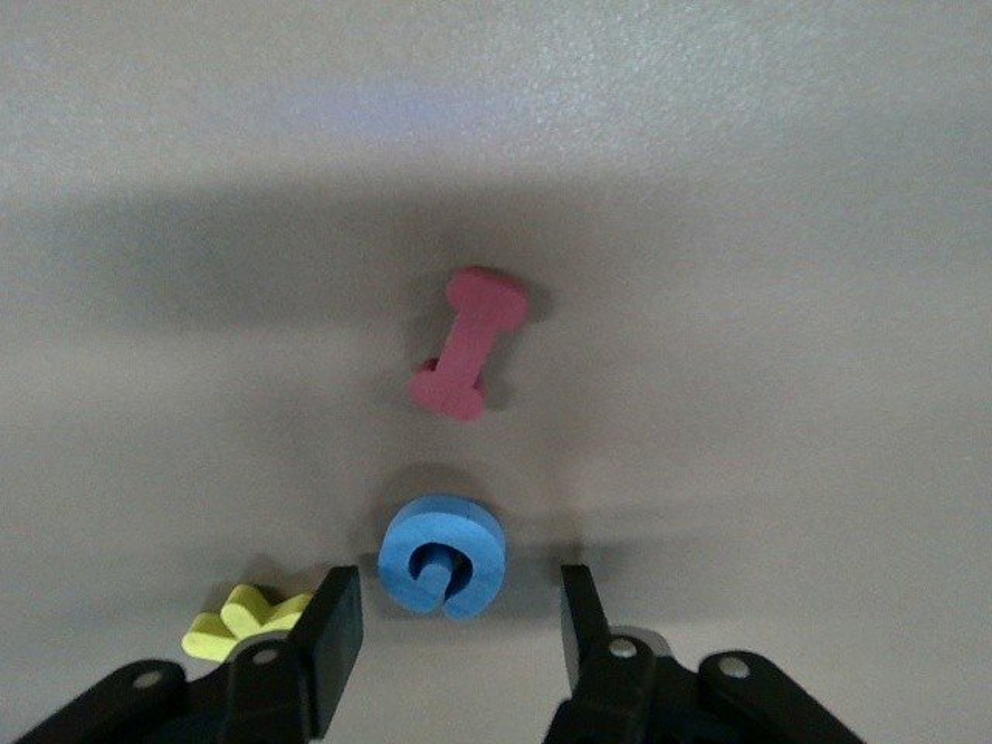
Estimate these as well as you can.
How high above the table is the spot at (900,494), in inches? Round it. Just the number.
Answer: 0
